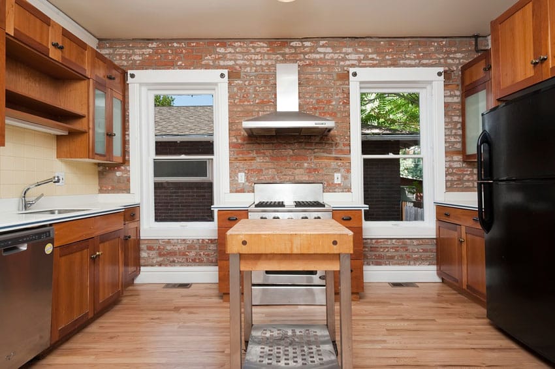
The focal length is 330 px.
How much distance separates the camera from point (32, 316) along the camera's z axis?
6.03 feet

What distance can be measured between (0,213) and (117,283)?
104cm

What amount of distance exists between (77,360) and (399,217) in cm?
329

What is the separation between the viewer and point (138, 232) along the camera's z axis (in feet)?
11.7

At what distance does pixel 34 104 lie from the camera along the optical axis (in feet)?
8.62

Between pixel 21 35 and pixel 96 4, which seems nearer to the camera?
pixel 21 35

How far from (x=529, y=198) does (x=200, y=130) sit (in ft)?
10.2

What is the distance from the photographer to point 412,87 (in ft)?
12.4

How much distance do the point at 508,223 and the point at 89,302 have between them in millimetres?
2992

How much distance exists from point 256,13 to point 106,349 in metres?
3.03

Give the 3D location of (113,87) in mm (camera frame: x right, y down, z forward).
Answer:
(-1688, -1004, 3389)

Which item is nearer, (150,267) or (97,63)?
(97,63)

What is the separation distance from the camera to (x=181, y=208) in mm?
3818

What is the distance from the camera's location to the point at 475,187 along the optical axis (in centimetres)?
368

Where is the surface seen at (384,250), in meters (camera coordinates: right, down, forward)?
(1.20, 0.73, 3.66)

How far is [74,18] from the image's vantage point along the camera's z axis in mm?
3211

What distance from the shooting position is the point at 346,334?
1.49 metres

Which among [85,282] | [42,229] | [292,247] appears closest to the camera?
[292,247]

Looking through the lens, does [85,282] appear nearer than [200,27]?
Yes

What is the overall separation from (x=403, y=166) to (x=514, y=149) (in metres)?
1.73

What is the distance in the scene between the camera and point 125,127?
12.0 ft

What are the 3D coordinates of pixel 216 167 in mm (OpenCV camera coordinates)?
(-702, -195, 3773)

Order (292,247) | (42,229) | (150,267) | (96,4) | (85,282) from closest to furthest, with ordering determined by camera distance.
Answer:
(292,247) < (42,229) < (85,282) < (96,4) < (150,267)
